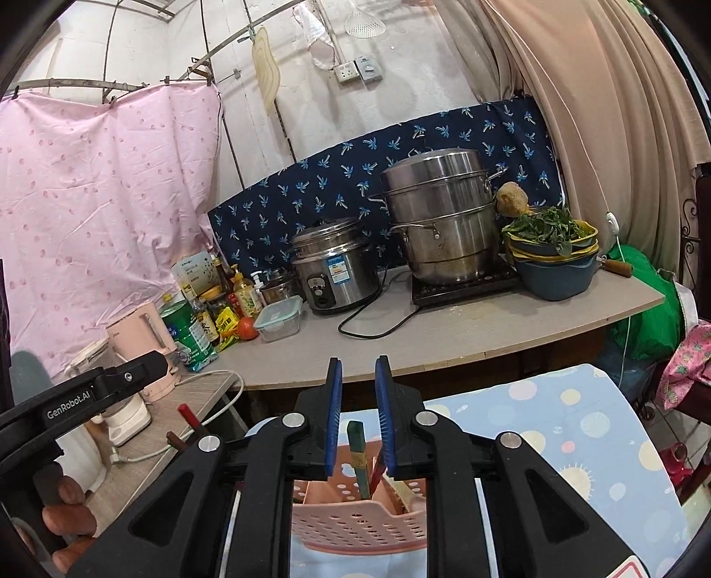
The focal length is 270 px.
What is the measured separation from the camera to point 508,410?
341mm

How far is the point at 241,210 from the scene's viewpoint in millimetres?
1055

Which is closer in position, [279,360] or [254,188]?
[279,360]

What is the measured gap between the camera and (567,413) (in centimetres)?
27.9

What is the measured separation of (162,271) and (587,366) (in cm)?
129.3

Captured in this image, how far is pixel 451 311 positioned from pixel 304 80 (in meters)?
1.09

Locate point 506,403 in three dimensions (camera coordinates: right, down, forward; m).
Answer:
(0.228, 0.160, 0.354)

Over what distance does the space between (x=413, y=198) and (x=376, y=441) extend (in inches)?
20.66

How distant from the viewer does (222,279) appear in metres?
1.01

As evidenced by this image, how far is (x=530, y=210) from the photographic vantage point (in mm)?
695

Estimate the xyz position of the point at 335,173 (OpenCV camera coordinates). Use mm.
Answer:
(-81, -453, 925)

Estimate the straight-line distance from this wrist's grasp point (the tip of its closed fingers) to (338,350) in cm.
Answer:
50.4

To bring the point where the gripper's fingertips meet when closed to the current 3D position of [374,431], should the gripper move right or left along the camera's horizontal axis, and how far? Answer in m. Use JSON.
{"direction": "right", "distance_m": 0.026}

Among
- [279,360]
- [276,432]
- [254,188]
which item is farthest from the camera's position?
[254,188]

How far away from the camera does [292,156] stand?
1031 millimetres

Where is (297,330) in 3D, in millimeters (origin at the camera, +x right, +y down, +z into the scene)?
(-175, 92, 784)

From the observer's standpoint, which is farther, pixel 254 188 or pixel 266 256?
pixel 266 256

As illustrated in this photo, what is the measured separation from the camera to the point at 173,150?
81.0 centimetres

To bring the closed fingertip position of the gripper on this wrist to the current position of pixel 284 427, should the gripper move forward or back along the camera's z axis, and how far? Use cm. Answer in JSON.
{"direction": "back", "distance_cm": 5.6}

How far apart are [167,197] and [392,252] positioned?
36.53 inches

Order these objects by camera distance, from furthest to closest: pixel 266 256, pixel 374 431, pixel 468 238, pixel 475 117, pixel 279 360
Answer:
pixel 266 256
pixel 475 117
pixel 279 360
pixel 468 238
pixel 374 431

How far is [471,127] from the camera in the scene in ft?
2.53

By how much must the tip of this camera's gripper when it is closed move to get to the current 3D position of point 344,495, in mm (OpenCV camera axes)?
(-15, 173, 110)

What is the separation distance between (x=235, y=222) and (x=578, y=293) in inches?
48.92

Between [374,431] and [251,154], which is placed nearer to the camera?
[374,431]

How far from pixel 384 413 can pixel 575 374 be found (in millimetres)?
438

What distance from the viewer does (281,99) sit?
36.71 inches
